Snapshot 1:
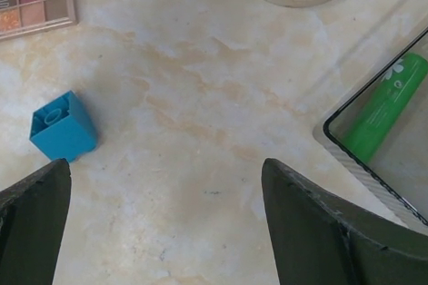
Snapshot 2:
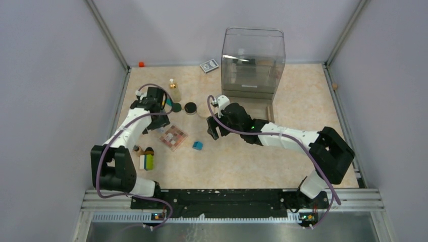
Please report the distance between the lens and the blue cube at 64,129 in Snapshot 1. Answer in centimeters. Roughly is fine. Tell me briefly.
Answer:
Roughly 24 cm.
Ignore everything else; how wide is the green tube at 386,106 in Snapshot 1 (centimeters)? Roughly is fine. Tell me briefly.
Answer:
Looks like 2 cm.
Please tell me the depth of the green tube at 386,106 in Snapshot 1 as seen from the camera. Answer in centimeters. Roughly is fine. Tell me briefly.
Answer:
Approximately 22 cm.
